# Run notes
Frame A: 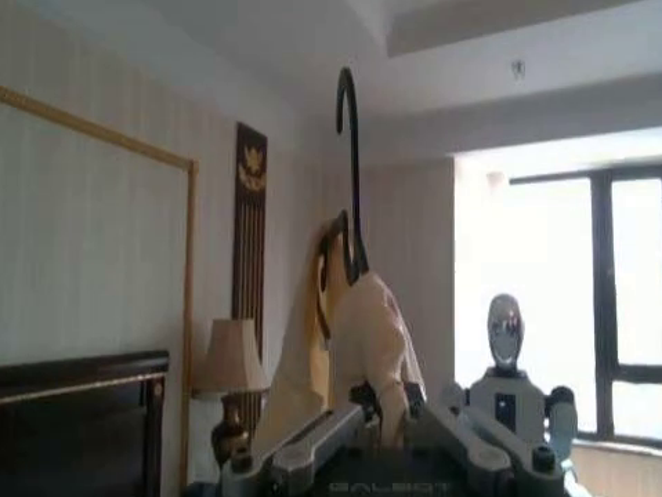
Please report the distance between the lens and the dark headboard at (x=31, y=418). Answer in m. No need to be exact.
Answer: 1.8 m
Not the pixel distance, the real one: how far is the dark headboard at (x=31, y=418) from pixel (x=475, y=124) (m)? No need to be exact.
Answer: 3.0 m
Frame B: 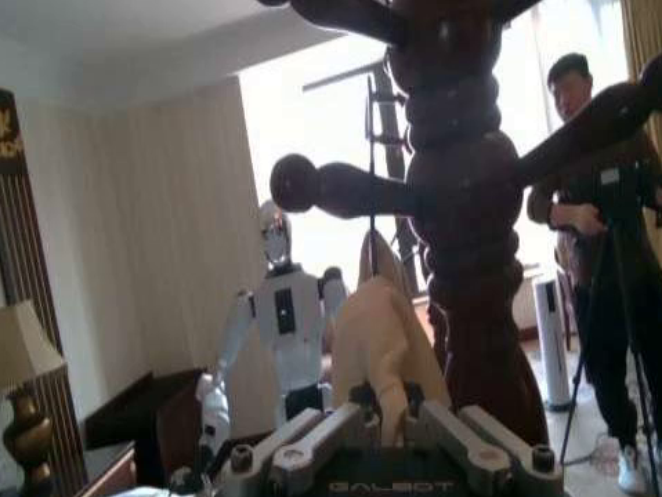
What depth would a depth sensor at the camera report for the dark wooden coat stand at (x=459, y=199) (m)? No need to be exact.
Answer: 0.3 m
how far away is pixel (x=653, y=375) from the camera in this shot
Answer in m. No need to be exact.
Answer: 2.1 m
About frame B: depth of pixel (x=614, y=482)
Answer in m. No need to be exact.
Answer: 2.3 m
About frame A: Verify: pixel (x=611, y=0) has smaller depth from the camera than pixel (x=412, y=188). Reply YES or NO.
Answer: YES
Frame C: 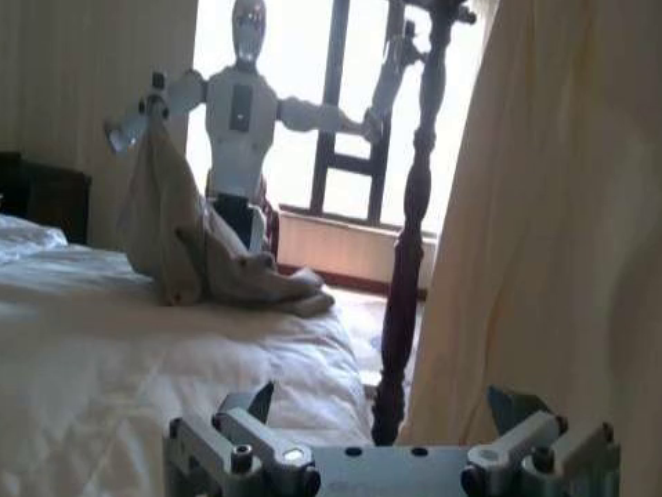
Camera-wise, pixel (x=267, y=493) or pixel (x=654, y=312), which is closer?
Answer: pixel (x=267, y=493)
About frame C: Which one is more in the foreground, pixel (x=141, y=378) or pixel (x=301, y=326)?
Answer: pixel (x=141, y=378)
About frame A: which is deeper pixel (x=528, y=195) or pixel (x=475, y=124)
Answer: pixel (x=528, y=195)
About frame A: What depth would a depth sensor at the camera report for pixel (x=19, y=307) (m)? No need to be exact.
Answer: 1.8 m
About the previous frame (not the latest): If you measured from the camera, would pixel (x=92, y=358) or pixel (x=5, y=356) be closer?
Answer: pixel (x=5, y=356)
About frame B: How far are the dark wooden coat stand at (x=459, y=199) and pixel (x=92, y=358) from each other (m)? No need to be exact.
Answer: 3.5 m
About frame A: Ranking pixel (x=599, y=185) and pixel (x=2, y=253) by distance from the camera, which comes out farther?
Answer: pixel (x=599, y=185)
